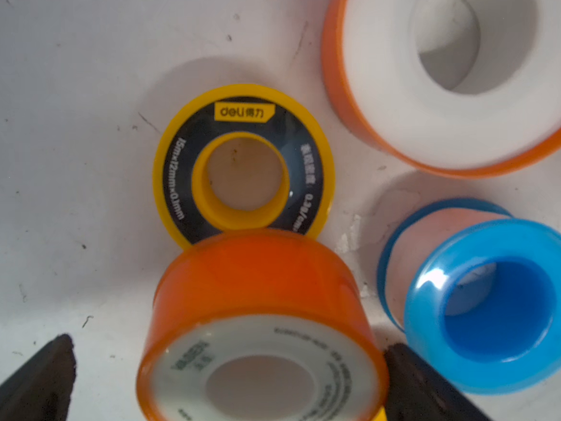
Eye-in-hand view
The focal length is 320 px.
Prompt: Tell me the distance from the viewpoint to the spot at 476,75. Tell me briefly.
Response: It's roughly 0.105 metres from the lens.

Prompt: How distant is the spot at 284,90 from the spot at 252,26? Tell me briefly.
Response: It's about 0.022 metres.

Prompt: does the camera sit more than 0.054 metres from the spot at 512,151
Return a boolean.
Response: True

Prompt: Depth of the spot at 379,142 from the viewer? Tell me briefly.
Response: The spot at 379,142 sits about 0.091 metres away.

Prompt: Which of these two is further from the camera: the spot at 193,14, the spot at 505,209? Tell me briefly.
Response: Farther: the spot at 505,209

